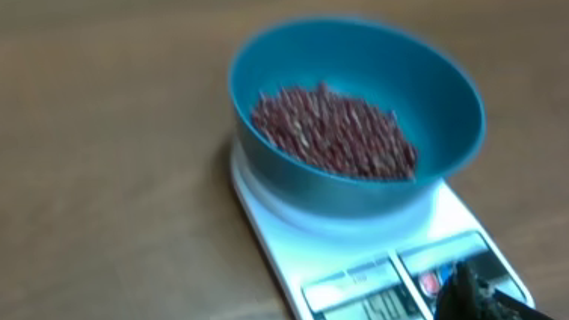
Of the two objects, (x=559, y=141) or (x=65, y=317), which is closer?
(x=65, y=317)

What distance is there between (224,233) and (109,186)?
0.099m

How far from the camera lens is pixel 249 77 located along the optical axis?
1.191 feet

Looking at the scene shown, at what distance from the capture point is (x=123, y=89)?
0.451 meters

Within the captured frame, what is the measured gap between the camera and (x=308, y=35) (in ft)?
1.267

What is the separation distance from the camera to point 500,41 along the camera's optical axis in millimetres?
595

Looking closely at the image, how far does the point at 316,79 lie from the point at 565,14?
0.427 m

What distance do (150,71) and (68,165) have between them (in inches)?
5.47

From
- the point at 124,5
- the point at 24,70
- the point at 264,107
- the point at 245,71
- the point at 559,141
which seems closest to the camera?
the point at 245,71

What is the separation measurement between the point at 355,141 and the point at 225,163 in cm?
10.9

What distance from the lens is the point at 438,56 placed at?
0.371m

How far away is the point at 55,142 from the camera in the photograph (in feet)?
1.295

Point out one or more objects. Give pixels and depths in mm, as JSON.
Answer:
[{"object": "display", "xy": [378, 307], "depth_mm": 326}]

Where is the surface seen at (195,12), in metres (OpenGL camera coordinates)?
(-0.105, 0.172, -0.557)

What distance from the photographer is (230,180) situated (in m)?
0.397

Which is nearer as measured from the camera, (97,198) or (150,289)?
(150,289)

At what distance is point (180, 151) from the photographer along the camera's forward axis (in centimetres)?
41.0

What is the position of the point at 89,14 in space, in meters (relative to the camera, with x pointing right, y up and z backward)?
(-0.220, 0.165, -0.521)
